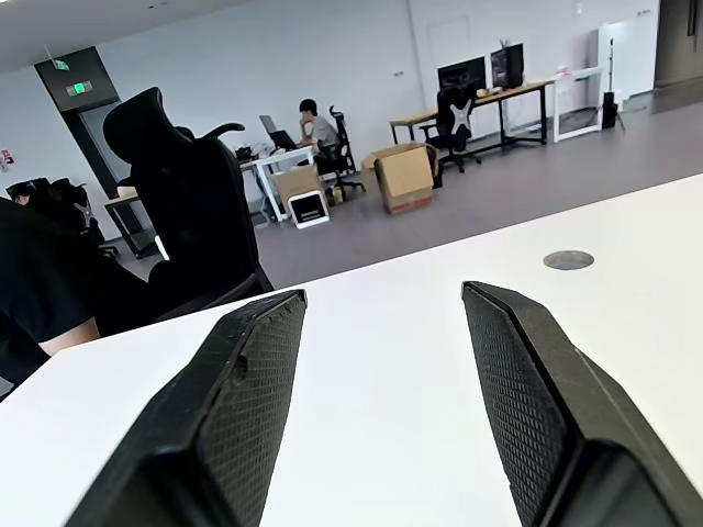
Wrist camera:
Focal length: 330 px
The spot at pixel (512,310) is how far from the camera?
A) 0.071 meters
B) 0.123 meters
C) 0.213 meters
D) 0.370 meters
A) 0.071 meters
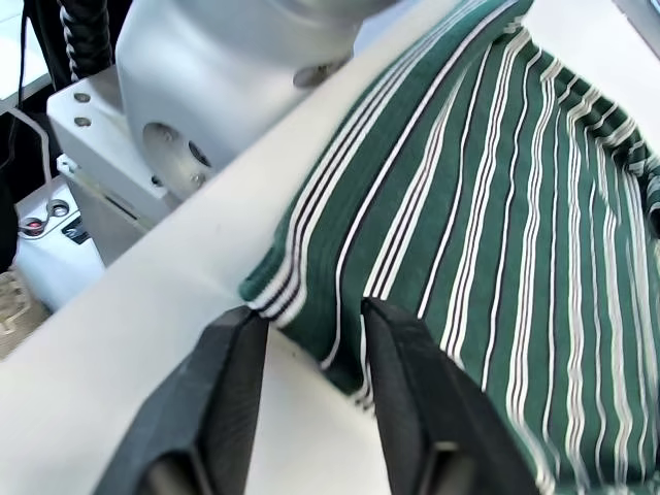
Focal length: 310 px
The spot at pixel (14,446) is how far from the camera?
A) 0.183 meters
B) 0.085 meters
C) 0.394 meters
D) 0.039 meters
B) 0.085 meters
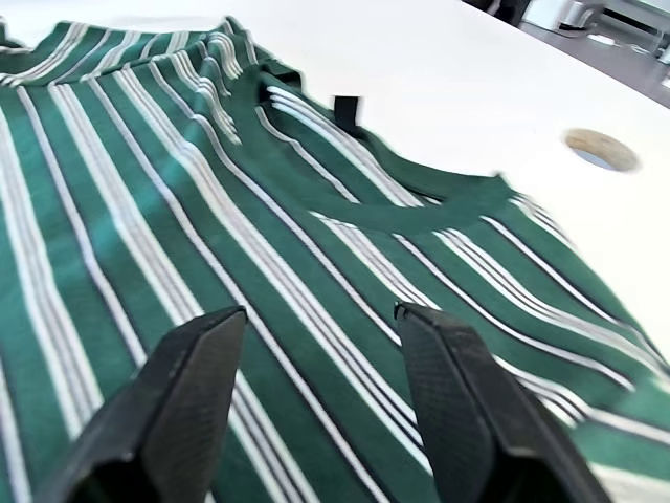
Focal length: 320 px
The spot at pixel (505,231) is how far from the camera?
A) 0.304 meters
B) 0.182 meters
B) 0.182 meters
